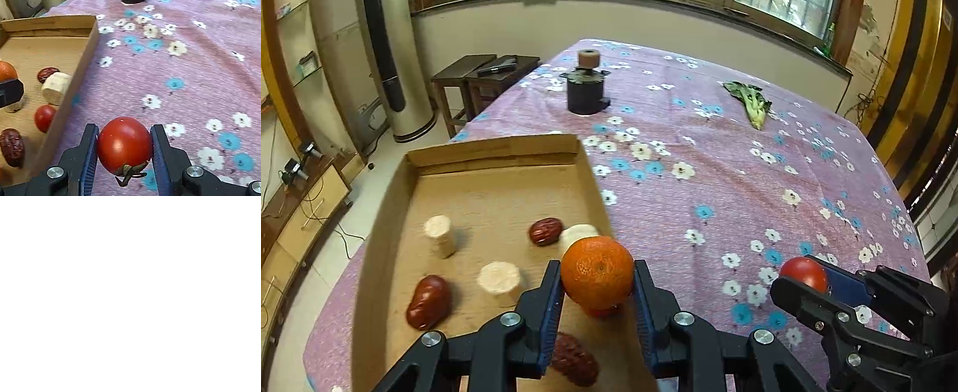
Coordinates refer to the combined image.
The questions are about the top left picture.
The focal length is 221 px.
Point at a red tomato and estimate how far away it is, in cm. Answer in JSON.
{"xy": [124, 145], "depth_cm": 10.0}
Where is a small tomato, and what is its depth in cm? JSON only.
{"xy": [44, 118], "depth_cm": 22.1}
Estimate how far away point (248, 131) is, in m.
0.193
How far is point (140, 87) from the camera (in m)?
0.264
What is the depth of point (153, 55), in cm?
30.1
